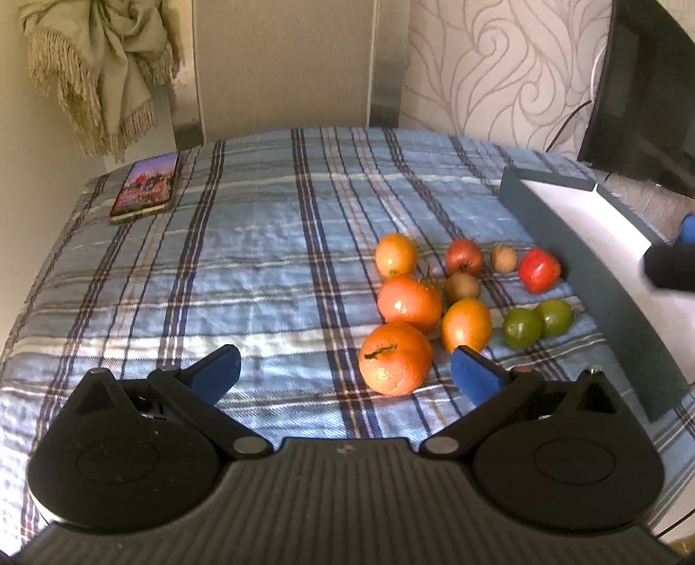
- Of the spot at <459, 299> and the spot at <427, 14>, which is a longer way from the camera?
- The spot at <427, 14>
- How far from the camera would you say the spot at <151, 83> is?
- About 37.2 cm
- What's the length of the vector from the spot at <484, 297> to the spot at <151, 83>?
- About 53.0 cm
